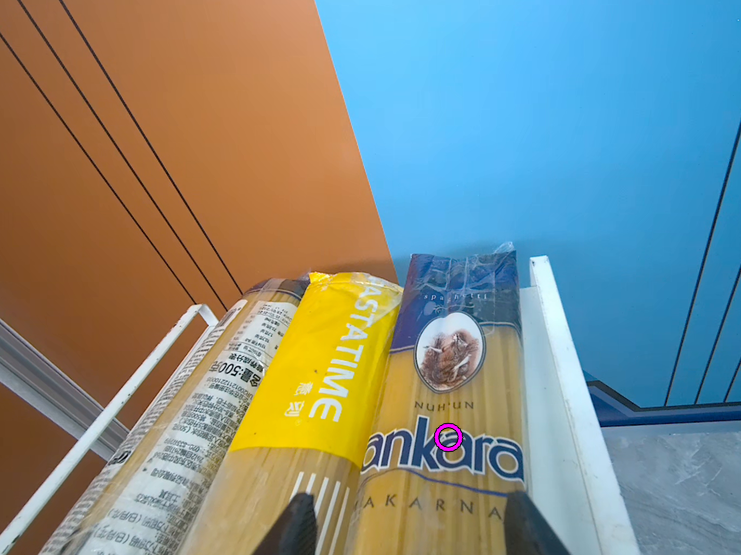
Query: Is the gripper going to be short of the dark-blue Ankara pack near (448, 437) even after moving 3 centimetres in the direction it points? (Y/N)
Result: Y
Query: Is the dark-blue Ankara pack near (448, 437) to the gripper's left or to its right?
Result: right
